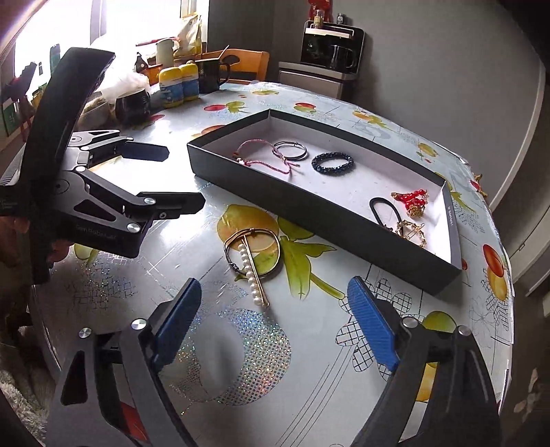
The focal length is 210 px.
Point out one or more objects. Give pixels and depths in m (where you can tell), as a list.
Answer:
- dark blue beaded bracelet (332,162)
- dark cup (132,103): 0.327 m
- silver bangle (289,150)
- black mug (211,74): 0.509 m
- black hair tie (383,210)
- pink cord bracelet (265,163)

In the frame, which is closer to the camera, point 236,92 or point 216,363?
point 216,363

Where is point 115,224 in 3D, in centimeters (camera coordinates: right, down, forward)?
(-8.0, -0.1, 8.6)

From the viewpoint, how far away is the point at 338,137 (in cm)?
27.5

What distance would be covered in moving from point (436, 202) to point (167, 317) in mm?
321

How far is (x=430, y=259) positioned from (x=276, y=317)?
0.406ft

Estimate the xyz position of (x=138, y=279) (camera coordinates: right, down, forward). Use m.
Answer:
(-0.107, 0.043, 0.140)

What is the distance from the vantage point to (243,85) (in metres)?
0.626

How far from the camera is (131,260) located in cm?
15.0

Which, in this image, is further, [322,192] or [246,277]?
[322,192]

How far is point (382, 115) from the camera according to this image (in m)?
1.125

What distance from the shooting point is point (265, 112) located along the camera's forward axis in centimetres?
30.1

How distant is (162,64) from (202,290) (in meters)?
0.730

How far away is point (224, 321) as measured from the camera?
0.421 feet

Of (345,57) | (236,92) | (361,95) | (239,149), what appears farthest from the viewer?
(361,95)

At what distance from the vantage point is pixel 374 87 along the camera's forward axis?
1.036m

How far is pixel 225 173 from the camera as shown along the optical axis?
20.2 centimetres

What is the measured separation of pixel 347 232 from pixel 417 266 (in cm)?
6.7
